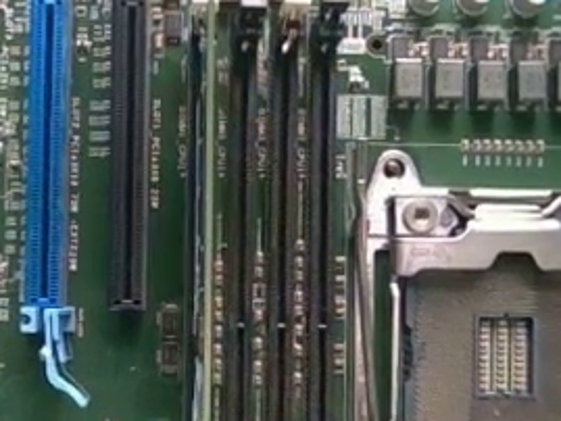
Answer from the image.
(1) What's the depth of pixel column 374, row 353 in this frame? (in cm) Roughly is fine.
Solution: 21cm or so.
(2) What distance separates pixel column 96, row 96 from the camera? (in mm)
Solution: I'd estimate 212mm.
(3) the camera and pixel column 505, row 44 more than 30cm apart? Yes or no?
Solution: no
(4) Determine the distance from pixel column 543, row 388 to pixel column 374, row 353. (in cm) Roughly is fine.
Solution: Approximately 4cm.
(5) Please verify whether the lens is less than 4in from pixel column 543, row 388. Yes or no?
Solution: no
